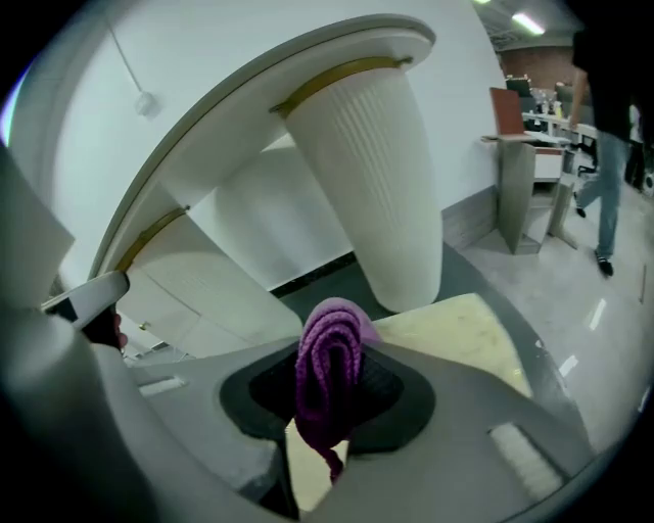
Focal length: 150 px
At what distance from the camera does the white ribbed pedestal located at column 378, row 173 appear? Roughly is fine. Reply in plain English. From the look of it, the white ribbed pedestal located at column 378, row 173 is 9 inches from the camera.
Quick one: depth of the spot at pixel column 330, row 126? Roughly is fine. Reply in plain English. The estimated depth of the spot at pixel column 330, row 126 from the camera is 8 inches.
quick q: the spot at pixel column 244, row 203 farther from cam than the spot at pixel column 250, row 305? Yes.
